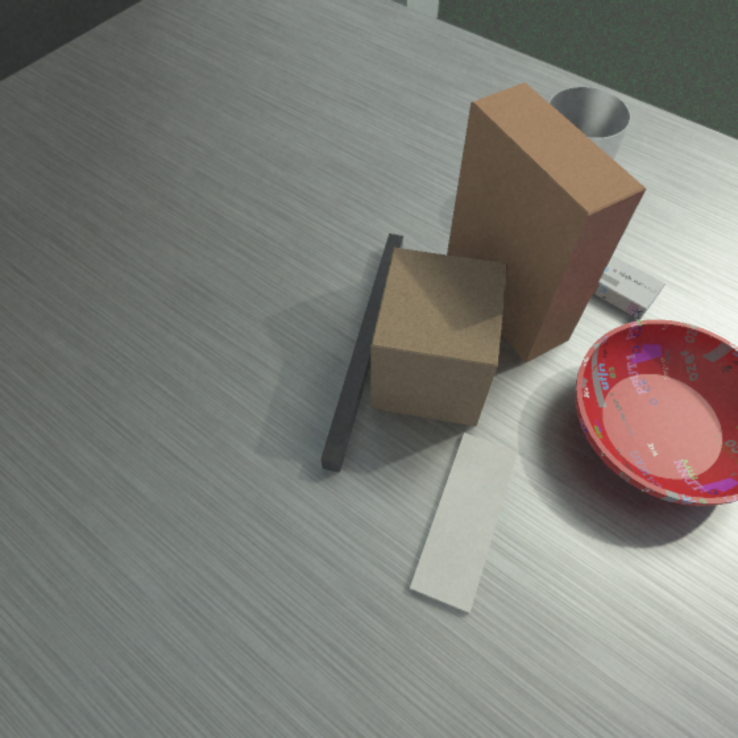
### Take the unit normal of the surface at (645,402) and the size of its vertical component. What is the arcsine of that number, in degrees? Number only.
90

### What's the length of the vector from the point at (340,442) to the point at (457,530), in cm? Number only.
8.1

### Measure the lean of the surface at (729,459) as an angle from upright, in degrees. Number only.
56

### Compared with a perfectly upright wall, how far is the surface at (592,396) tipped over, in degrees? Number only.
51

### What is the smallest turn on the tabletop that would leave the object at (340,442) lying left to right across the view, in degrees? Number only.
76

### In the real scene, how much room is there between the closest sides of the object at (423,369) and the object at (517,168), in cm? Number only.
0.8

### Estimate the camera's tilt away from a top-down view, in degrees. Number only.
31

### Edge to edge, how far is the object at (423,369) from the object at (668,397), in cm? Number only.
5.0

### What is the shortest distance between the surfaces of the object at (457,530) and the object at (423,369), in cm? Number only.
0.7

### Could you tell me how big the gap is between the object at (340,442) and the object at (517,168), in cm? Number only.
3.2

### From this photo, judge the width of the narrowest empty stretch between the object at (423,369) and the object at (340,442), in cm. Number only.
0.5

